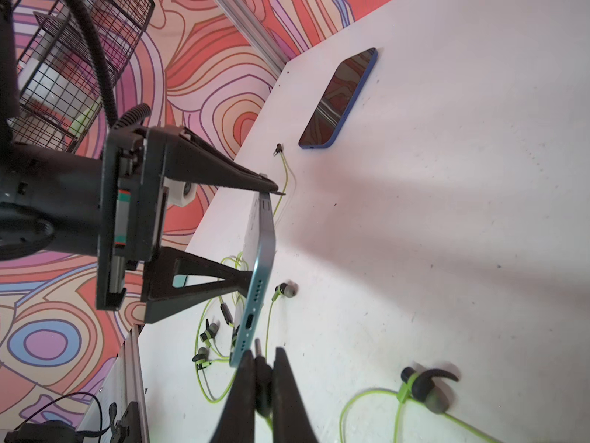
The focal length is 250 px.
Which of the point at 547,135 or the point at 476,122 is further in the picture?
the point at 476,122

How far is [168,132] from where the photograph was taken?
0.12 meters

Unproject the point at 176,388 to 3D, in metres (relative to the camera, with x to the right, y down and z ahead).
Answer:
(-0.167, 0.219, 0.330)

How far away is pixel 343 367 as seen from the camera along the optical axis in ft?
0.66

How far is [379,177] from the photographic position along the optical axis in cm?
26.3

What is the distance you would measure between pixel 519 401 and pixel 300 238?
0.675 ft

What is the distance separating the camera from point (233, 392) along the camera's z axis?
2.79 inches

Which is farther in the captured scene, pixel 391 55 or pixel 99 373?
pixel 99 373

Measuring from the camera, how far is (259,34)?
2.035ft

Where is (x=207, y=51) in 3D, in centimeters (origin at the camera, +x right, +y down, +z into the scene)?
(-21.3, -37.9, 57.3)

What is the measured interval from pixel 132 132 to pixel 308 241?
0.670 feet

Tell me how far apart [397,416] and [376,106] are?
294 mm

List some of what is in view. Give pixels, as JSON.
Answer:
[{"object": "small dark plug", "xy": [257, 345]}]

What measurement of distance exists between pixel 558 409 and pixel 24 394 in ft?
2.58

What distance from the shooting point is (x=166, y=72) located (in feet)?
1.73

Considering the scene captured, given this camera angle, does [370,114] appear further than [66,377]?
No

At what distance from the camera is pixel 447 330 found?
17.1cm

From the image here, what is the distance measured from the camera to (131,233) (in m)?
0.13
